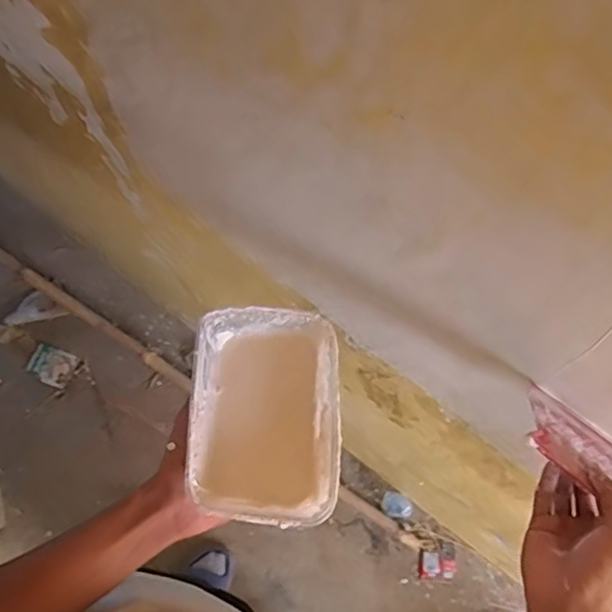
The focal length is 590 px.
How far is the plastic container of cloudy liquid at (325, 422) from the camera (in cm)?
48.7
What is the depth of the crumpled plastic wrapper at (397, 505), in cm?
144.0
